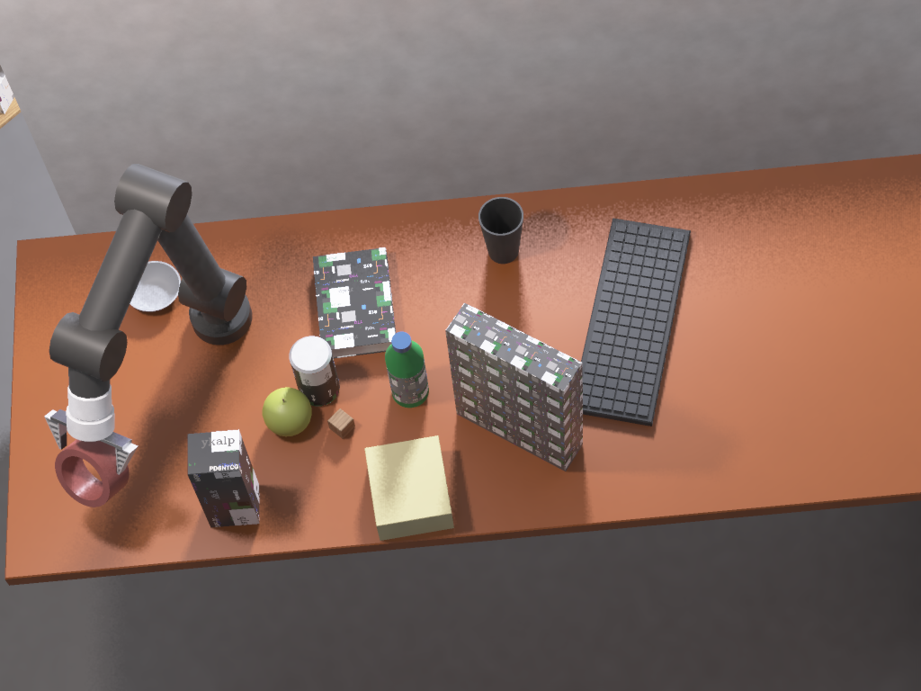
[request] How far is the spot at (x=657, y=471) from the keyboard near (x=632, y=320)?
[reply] Around 0.26 m.
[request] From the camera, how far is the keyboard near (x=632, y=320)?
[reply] Around 3.12 m.
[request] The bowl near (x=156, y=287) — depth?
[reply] Around 3.22 m.
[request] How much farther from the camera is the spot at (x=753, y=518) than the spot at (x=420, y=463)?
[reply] Around 1.00 m.
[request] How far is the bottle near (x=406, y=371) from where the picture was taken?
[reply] Around 2.98 m.
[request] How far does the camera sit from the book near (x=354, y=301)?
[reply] Around 3.15 m.
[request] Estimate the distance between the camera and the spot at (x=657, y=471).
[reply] Around 3.01 m.
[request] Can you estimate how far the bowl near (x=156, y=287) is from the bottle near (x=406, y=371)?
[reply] Around 0.50 m.
